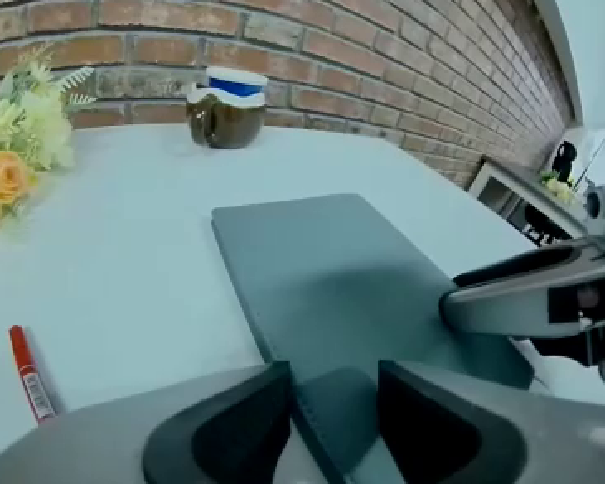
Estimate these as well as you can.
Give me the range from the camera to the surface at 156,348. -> That's 4.4 in.
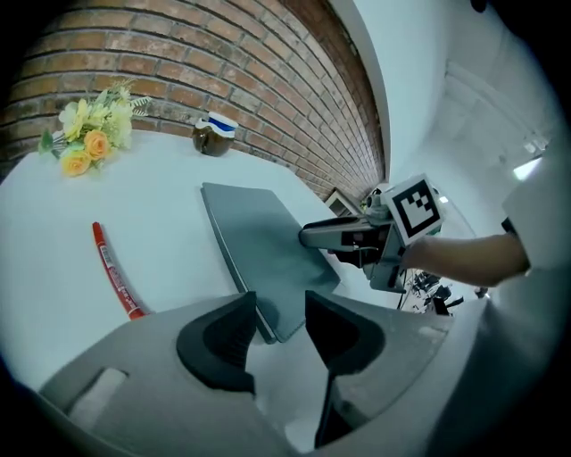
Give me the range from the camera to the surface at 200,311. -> That's 2.2 in.
